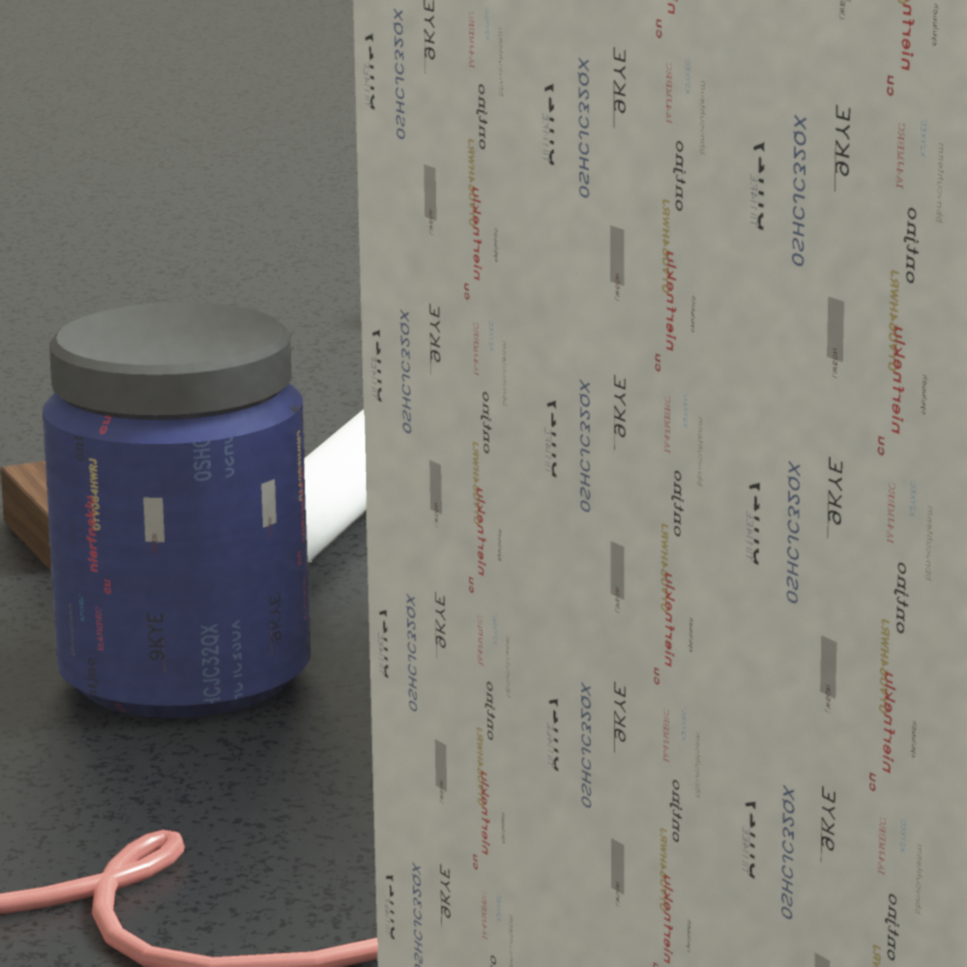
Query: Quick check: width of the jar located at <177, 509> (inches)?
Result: 2.7
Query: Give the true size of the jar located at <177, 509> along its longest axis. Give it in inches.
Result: 4.5
